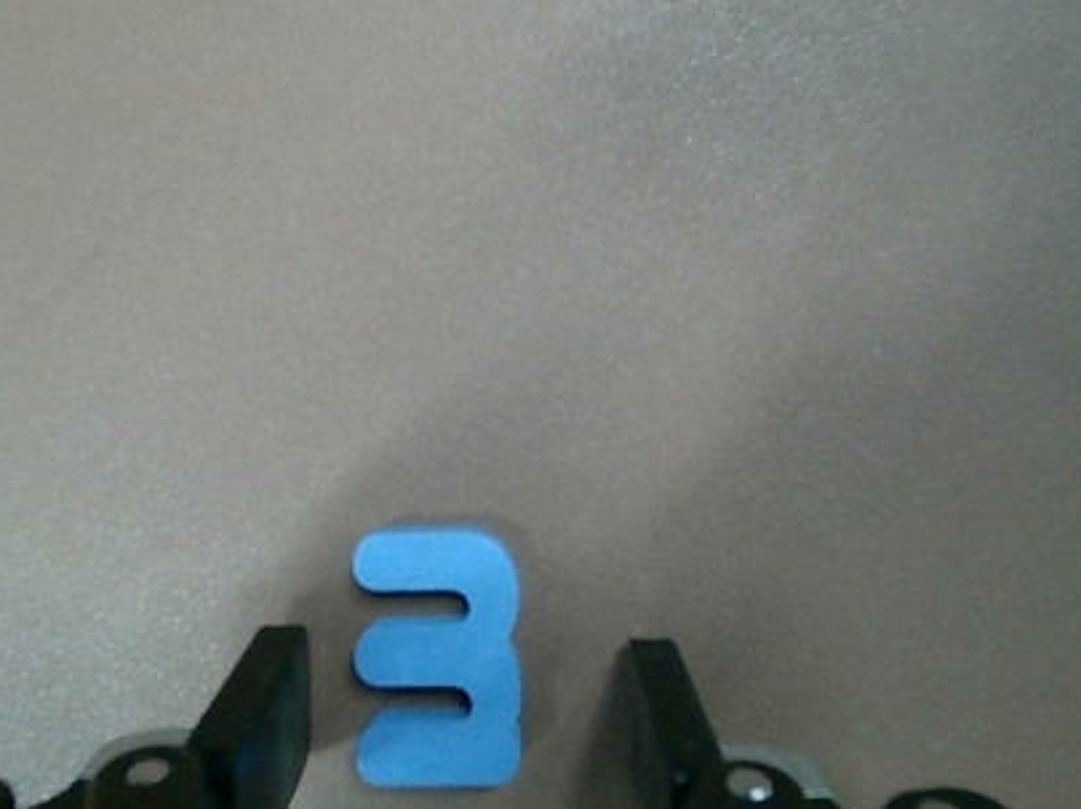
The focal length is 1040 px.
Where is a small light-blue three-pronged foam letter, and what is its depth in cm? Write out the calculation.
Location: (439, 658)
Edges: (436, 527), (436, 788)
Apparent size = 788 − 527 = 261 px
Physical size ≈ 3.7 cm
Depth = focal length × physical size ÷ apparent size = 1040 × 3.7 ÷ 261 = 14.7 cm
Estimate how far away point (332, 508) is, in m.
0.16
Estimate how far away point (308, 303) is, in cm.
16.1
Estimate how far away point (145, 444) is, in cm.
16.0
